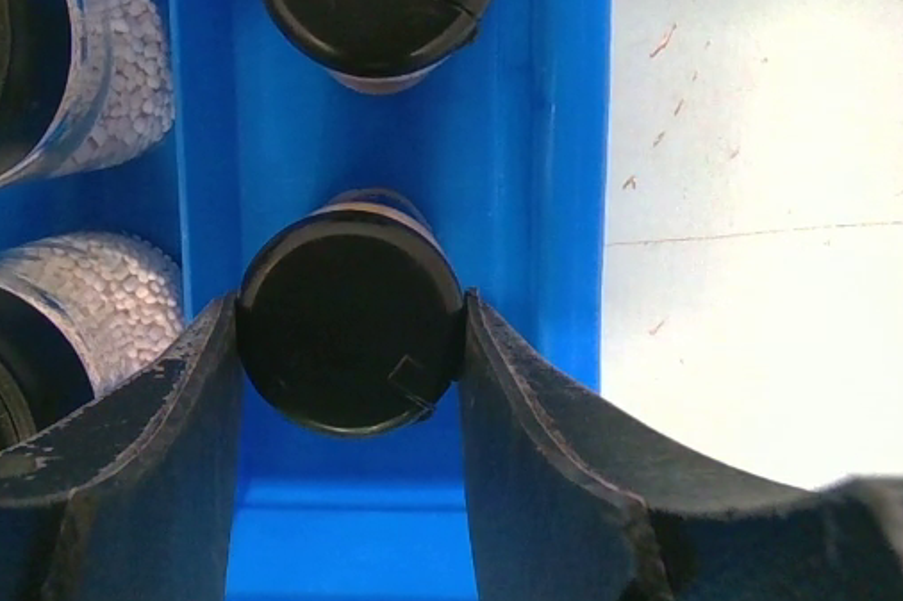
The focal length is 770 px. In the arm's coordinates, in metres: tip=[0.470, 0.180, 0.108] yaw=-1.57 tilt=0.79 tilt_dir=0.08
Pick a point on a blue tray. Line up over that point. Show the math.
Blue tray: pixel (363, 598)
Going straight down, the gripper lands at: (378, 252)
Gap right in the image ~ 0.001 m
Gap up in the image ~ -0.068 m
Image right, in the arm's axes = (cos(yaw), sin(yaw)) = (cos(-1.57), sin(-1.57)) = (0.001, -1.000)
Image up, in the arm's axes = (-sin(yaw), cos(yaw)) = (1.000, 0.001)
Move = gap right * image right + gap up * image up = 0.001 * (0.001, -1.000) + (-0.068) * (1.000, 0.001) = (-0.068, -0.001) m
Goal = tip + move = (0.470, 0.180) + (-0.068, -0.001) = (0.402, 0.179) m
Length of the move = sqrt((-0.068)**2 + (-0.001)**2) = 0.068 m
Already lined up (within 0.02 m)? 0.068 >= 0.02, so no
